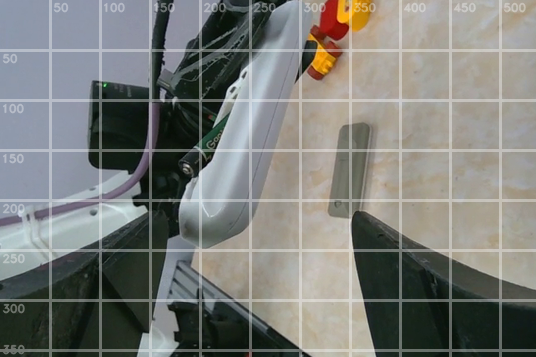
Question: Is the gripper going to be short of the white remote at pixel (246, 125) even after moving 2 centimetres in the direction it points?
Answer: yes

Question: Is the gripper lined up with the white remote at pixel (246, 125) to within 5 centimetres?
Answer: yes

